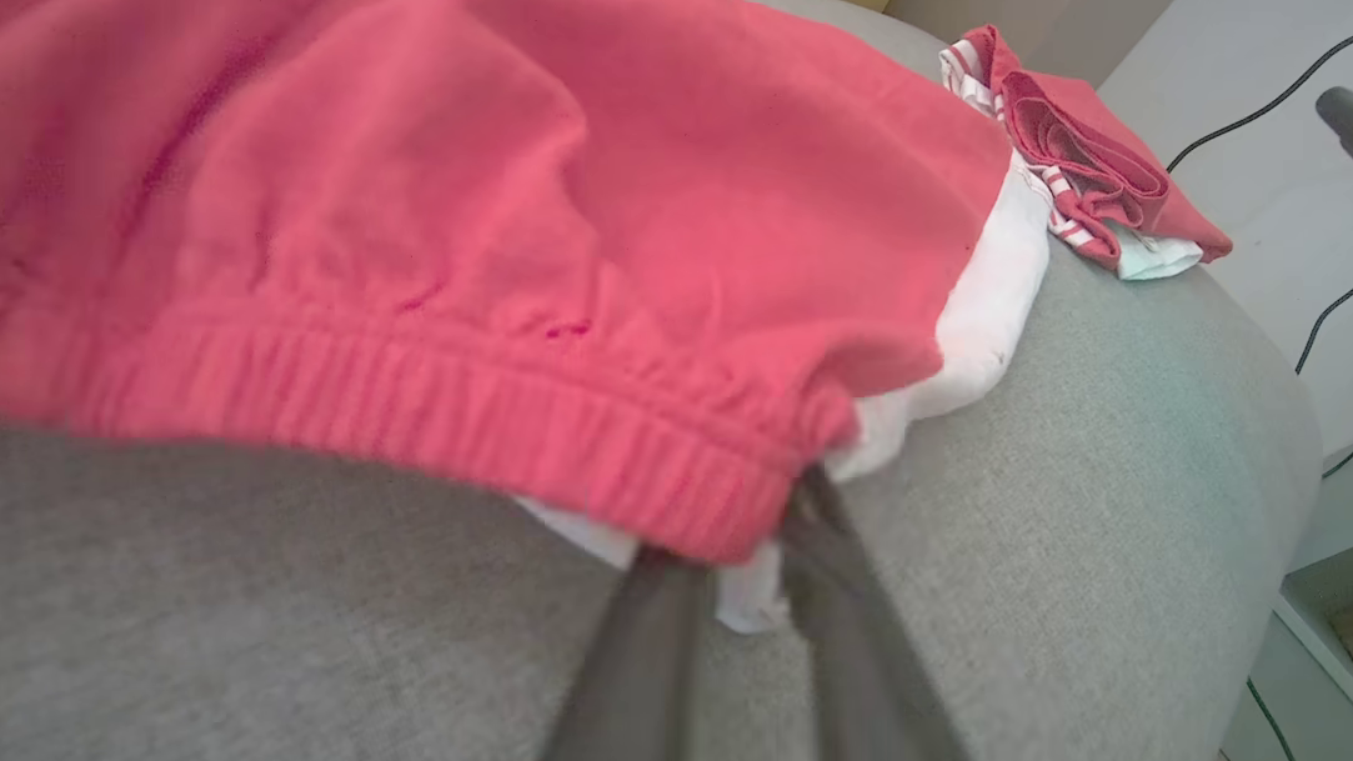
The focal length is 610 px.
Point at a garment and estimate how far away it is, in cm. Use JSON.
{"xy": [1125, 219], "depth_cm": 30.7}
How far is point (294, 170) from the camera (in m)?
0.083
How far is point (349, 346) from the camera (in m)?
0.075
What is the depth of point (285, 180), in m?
0.082
